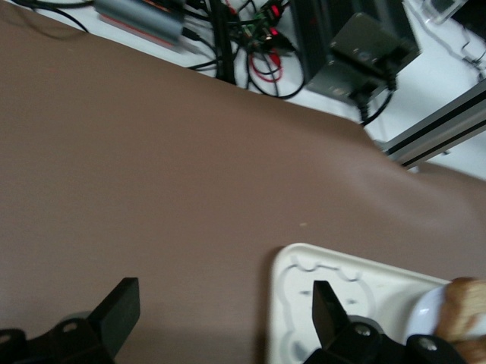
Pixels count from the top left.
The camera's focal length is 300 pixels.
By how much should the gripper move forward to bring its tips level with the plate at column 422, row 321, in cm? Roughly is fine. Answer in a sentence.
Only counting the approach direction, the plate at column 422, row 321 is forward of the fingertip plane by 14 centimetres.
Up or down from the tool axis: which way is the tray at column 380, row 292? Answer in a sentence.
To aim directly at the tray at column 380, row 292, the end effector must shift, in its own frame, down.
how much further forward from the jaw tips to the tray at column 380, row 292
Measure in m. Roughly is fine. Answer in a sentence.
In the gripper's forward direction, the gap from the tips to the tray at column 380, row 292 measures 0.16 metres.
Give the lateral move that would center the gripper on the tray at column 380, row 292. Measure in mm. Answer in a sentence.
To be in line with the tray at column 380, row 292, the fingertips should slide 161 millimetres right.
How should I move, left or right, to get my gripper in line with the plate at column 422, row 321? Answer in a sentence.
Relative to the gripper, the plate at column 422, row 321 is on the right.
